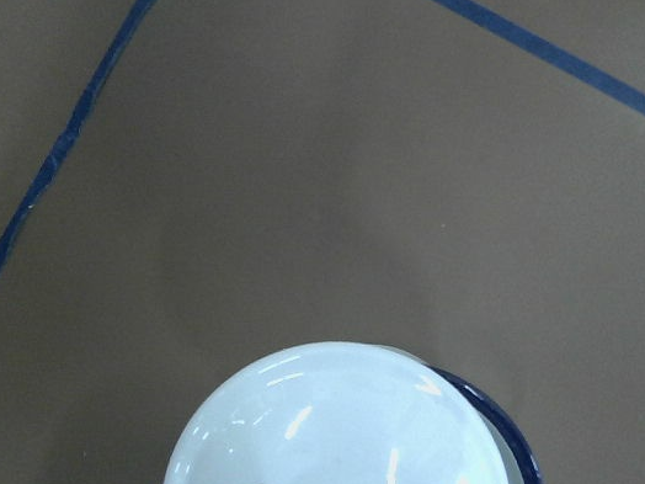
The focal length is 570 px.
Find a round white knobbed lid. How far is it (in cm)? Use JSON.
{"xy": [323, 482], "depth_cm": 16.8}
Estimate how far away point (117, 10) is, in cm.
30.7
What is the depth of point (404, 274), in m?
0.30
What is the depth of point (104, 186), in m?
0.31
